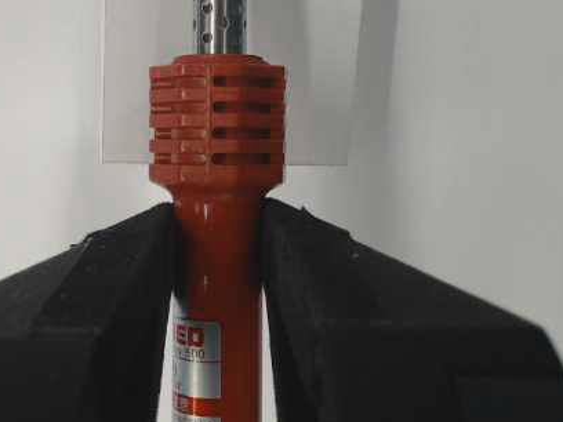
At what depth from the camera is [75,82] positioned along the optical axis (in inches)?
7.86

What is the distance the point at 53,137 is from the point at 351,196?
0.07 metres

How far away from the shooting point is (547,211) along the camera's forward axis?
0.23m

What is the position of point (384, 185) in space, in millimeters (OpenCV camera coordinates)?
(25, -6, 218)

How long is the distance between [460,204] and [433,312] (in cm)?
13.4

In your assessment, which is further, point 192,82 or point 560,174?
point 560,174

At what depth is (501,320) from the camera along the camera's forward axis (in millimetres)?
87

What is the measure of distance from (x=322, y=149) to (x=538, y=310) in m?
0.08

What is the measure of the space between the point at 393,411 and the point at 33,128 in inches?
5.77

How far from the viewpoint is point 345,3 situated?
0.634 ft

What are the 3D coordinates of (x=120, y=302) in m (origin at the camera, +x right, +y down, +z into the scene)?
(-0.017, 0.010, 0.096)

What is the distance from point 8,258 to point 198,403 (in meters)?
0.08

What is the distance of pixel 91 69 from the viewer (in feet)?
0.65

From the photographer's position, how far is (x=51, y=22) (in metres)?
0.20

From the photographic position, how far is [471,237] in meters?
0.23

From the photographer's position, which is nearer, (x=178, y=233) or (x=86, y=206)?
(x=178, y=233)

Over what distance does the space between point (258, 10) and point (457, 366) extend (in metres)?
0.12

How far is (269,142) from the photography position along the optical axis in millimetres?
154

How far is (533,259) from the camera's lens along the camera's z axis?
0.23 meters

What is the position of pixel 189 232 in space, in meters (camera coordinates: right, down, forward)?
(-0.016, 0.004, 0.153)

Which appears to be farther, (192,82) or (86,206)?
(86,206)
